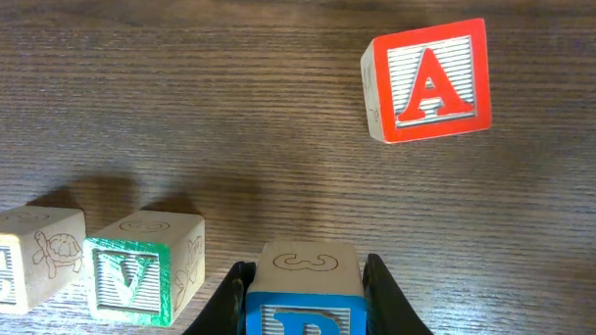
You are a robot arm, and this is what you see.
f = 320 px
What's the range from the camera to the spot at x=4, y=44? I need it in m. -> 0.131 metres
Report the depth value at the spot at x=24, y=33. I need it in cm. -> 13.0 centimetres
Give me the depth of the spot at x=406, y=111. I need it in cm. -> 8.9 centimetres
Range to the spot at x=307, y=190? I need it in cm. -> 12.7 centimetres
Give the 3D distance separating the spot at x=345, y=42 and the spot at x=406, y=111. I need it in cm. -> 4.4 centimetres
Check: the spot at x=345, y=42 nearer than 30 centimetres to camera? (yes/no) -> yes
